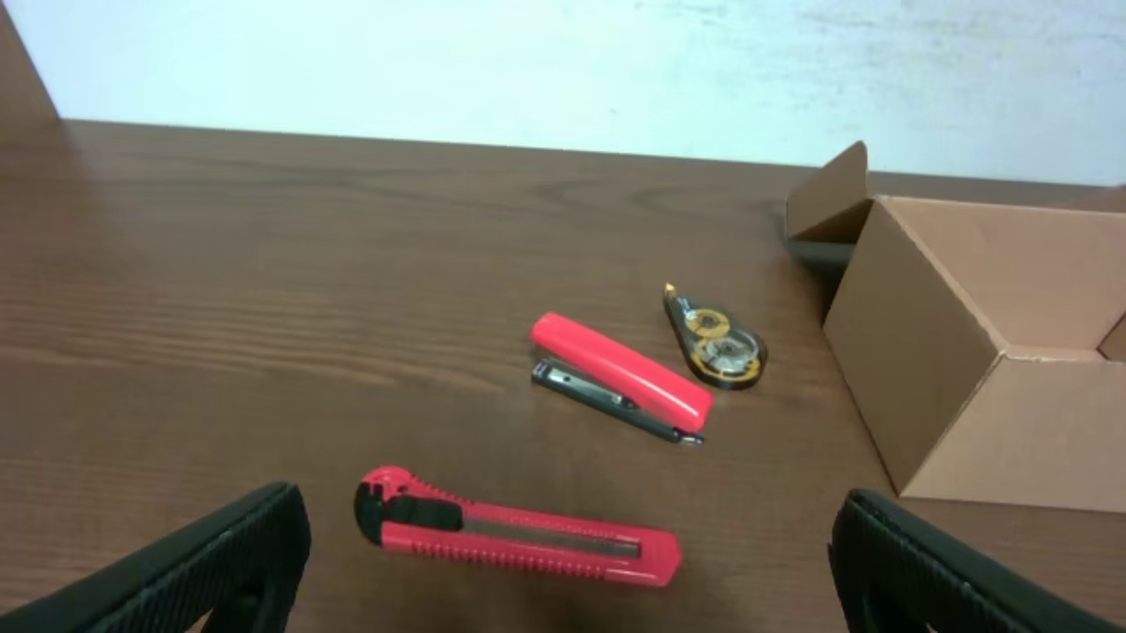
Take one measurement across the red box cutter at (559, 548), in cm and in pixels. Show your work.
True size ≈ 14.0 cm
Endpoints: (356, 499), (671, 575)
Size in the image = √((671 − 356)² + (575 − 499)²) = 324 px
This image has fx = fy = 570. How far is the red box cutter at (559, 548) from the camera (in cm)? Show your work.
Distance from the camera = focal length × true size ÷ size in the image = 570 × 14.0 ÷ 324 = 24.6 cm
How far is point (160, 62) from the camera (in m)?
0.56
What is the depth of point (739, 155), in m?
0.59
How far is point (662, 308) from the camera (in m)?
0.39
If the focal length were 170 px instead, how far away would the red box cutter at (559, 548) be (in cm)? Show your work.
Distance from the camera = focal length × true size ÷ size in the image = 170 × 14.0 ÷ 324 = 7.3 cm
